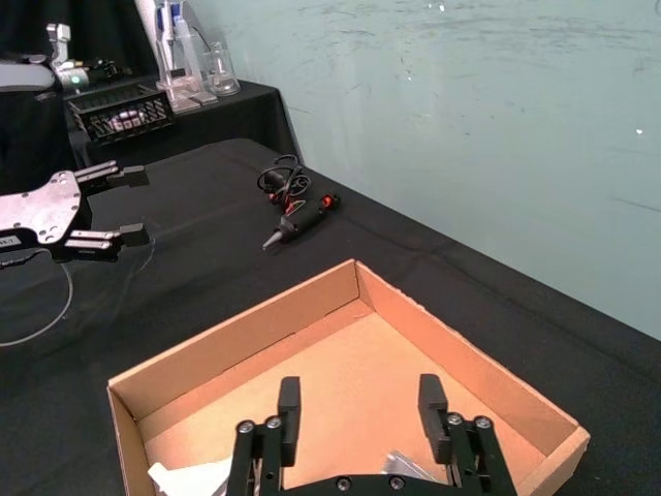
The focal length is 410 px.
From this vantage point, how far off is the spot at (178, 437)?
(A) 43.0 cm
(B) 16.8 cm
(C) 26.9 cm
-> C
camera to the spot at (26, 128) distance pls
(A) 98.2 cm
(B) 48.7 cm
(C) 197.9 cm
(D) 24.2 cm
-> C
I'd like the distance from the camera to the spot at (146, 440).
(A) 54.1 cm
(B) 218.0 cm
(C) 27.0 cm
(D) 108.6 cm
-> C
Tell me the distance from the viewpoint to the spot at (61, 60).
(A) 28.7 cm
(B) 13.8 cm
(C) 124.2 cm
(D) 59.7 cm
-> C
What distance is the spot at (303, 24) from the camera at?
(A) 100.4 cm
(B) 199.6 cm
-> A
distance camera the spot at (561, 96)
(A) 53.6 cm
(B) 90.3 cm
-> A
